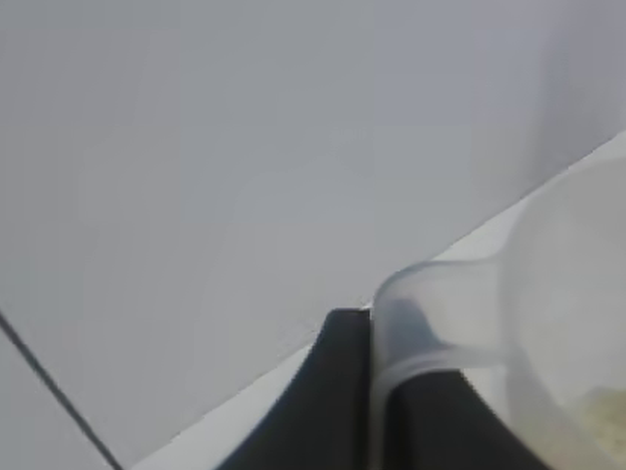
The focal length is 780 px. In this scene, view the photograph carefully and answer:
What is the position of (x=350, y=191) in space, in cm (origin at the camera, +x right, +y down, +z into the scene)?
(1.9, -2.2, 39.2)

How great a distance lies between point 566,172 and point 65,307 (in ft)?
0.953

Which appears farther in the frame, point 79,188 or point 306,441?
point 79,188

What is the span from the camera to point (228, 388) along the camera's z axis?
1.352 ft

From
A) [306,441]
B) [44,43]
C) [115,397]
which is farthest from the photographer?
[115,397]

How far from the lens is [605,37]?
16.89 inches

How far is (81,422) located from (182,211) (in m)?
0.110

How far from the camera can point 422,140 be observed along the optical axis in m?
0.399

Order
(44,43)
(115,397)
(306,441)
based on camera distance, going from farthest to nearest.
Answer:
1. (115,397)
2. (44,43)
3. (306,441)

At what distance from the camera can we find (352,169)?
1.266 ft

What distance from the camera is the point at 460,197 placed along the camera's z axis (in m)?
0.430

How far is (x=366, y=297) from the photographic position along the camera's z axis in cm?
43.0

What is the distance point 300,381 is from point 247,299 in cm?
29.7

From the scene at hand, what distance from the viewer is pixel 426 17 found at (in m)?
0.360

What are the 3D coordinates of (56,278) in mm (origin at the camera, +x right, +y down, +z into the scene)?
(-104, 17, 334)

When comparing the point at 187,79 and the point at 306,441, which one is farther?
the point at 187,79

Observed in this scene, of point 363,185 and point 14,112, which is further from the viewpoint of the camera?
point 363,185

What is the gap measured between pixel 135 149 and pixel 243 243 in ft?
0.250

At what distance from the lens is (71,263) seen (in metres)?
0.335

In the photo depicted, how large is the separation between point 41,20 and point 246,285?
0.162 metres

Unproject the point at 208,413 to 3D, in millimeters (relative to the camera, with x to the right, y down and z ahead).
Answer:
(-52, 90, 412)

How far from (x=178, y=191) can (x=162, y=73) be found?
56mm

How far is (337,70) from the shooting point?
351 mm
